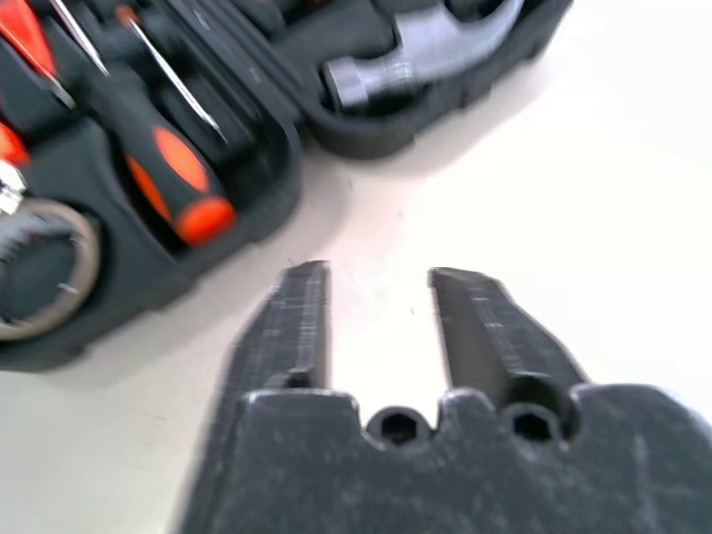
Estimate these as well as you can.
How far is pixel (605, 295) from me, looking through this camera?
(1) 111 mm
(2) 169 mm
2
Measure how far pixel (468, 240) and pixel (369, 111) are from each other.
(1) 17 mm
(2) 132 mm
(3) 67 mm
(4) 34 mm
3
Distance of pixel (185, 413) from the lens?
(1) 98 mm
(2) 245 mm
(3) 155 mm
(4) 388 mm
3
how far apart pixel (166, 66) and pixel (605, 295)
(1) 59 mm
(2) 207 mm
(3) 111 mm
2
